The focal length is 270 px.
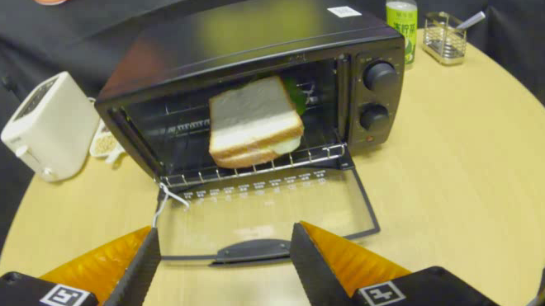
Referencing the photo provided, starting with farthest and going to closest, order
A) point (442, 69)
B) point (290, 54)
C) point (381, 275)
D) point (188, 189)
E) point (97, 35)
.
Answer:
point (97, 35) → point (442, 69) → point (188, 189) → point (290, 54) → point (381, 275)

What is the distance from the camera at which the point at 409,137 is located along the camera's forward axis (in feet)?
1.26

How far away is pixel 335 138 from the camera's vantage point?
0.35 m

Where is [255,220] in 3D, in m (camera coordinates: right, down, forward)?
(-0.019, 0.099, 0.330)

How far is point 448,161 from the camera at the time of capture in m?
0.34

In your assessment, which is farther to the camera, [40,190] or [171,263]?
[40,190]

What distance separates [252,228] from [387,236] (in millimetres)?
169

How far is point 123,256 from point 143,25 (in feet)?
2.40

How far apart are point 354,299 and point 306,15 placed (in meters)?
0.33

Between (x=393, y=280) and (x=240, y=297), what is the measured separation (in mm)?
228

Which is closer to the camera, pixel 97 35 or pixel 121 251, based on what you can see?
pixel 121 251

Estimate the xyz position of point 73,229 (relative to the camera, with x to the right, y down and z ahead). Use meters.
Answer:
(-0.315, 0.159, 0.329)

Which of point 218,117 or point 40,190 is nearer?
point 218,117

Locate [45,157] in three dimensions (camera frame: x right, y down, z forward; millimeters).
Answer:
(-414, 25, 359)

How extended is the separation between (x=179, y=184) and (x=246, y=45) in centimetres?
22.2

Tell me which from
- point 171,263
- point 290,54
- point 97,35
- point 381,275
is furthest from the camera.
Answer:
point 97,35

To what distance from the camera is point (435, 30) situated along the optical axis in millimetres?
469

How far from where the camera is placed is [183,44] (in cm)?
28.3

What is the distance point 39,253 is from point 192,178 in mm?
331

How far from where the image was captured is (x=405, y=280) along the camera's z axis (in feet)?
0.26

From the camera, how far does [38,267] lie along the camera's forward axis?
10.44 inches

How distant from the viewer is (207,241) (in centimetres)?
31.4

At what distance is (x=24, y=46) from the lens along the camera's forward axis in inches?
19.09
